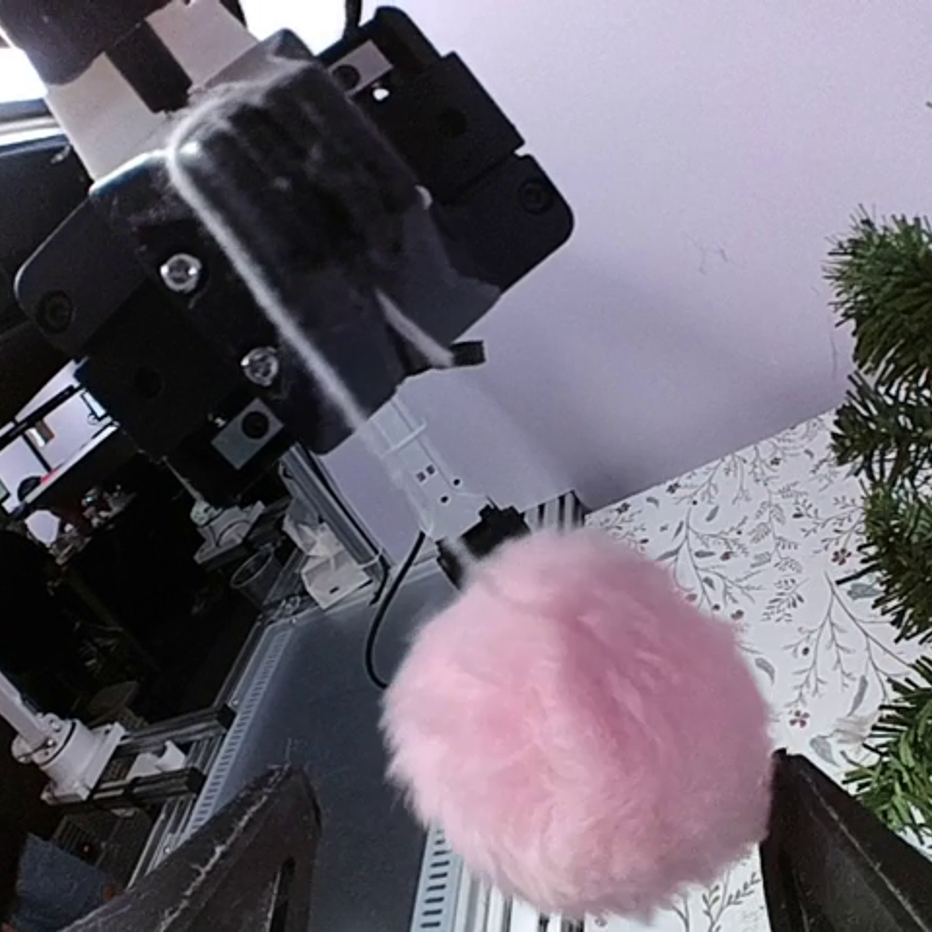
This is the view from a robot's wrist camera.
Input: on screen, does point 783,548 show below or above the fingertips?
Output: above
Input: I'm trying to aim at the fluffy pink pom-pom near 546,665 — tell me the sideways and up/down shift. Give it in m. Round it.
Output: right by 0.00 m; up by 0.03 m
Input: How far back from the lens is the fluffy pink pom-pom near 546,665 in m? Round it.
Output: about 0.08 m
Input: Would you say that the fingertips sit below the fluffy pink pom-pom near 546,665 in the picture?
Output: yes
